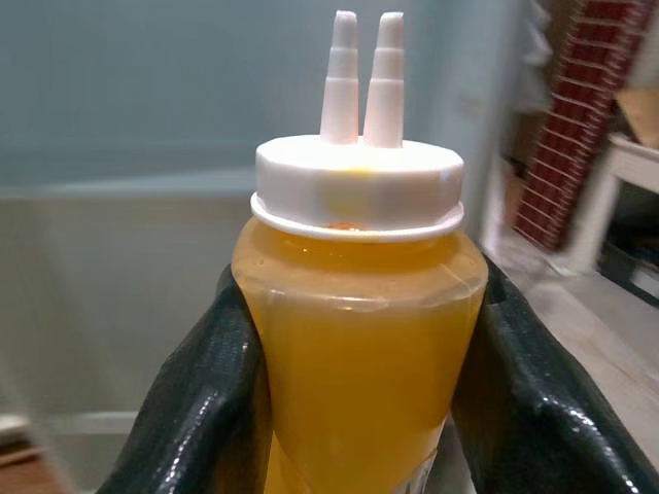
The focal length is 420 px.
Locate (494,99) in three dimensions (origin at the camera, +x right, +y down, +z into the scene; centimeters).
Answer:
(11.6, -10.1, 28.8)

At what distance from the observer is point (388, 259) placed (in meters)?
0.061

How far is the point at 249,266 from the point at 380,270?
0.068ft

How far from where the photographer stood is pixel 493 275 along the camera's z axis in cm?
7.1

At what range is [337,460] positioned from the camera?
0.233 ft

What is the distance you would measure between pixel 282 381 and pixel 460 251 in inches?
1.41

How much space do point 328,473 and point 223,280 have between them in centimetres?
3.9

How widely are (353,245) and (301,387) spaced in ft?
0.077

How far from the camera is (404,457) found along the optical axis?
0.073 metres

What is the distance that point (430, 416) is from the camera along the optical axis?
0.070m

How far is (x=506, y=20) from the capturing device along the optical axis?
261mm

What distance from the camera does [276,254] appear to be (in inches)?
2.56

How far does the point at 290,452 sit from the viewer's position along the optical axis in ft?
0.235

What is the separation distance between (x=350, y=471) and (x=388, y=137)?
58 mm

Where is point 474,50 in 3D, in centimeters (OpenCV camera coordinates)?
(9.7, -12.9, 27.4)

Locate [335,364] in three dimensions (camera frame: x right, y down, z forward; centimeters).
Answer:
(0.1, 1.8, 6.1)

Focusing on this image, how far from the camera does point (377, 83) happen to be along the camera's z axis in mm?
65

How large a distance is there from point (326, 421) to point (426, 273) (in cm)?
2.9
